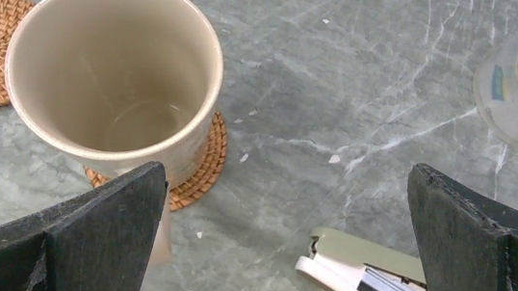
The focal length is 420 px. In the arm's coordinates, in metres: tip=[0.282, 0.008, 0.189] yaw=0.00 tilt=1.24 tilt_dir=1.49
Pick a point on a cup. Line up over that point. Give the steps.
Cup: at (115, 58)
Spot straight below the gripper: (244, 230)
Gap right in the picture: about -0.089 m
Gap up in the picture: about 0.088 m
Picture right, in the arm's axes = (cos(yaw), sin(yaw)) = (cos(0.00), sin(0.00)) = (1.000, 0.000)
Picture up, in the arm's axes = (-sin(yaw), cos(yaw)) = (0.000, 1.000)
Move = gap right * picture right + gap up * picture up = -0.089 * (1.000, 0.000) + 0.088 * (0.000, 1.000) = (-0.089, 0.088) m
Target = tip + move = (0.282, 0.008) + (-0.089, 0.088) = (0.193, 0.096) m
Distance to move = sqrt((-0.089)^2 + 0.088^2) = 0.125 m
Lined up already (within 0.02 m)? 0.125 >= 0.02, so no
